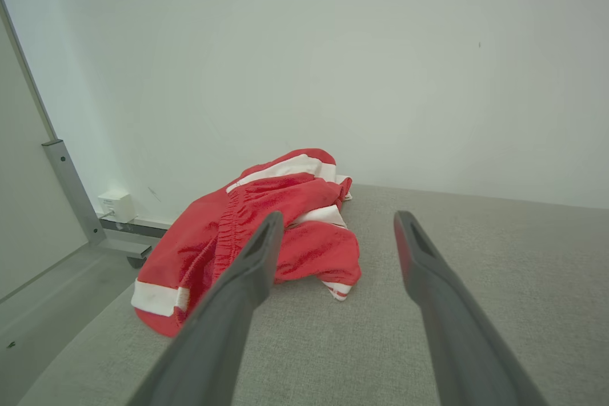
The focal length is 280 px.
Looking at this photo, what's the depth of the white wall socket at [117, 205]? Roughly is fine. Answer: 0.84 m
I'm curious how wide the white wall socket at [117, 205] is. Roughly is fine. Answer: 0.10 m
